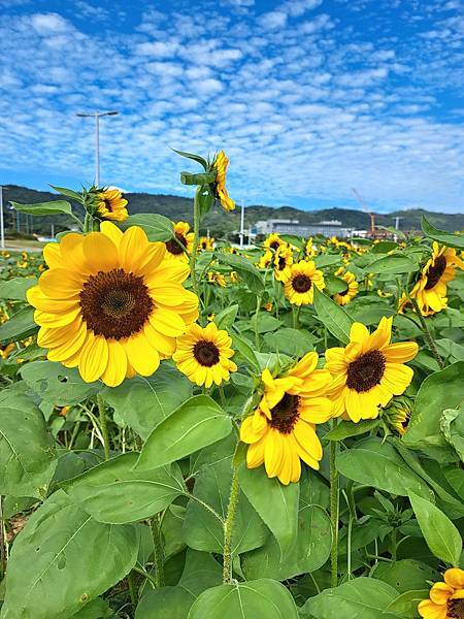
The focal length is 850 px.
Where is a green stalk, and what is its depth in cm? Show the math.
Location: (230, 528)
Edge pixels: (225, 584), (235, 468)
Size in the image = sqrt((235 - 225)**2 + (584 - 468)**2) = 116 px
Real size ~ 10.5 cm
Distance = focal length * real size / size in the image = 850 * 10.5 / 116 = 76.9 cm
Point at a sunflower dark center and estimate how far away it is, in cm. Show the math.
Location: (114, 303)
Edge pixels: (79, 294), (150, 314)
Size in the image = sqrt((150 - 79)**2 + (314 - 294)**2) = 74 px
Real size ~ 6.8 cm
Distance = focal length * real size / size in the image = 850 * 6.8 / 74 = 78.1 cm
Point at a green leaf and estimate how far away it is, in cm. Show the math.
Location: (125, 490)
Edge pixels: (67, 493), (185, 486)
Size in the image = sqrt((185 - 67)**2 + (493 - 486)**2) = 118 px
Real size ~ 10.8 cm
Distance = focal length * real size / size in the image = 850 * 10.8 / 118 = 77.8 cm
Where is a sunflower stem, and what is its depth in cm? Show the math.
Location: (334, 508)
Edge pixels: (334, 419), (334, 586)
Size in the image = 586 - 419 = 167 px
Real size ~ 17.4 cm
Distance = focal length * real size / size in the image = 850 * 17.4 / 167 = 88.6 cm
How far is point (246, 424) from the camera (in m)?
0.703
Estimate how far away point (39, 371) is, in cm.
83.2
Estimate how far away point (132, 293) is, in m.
0.792
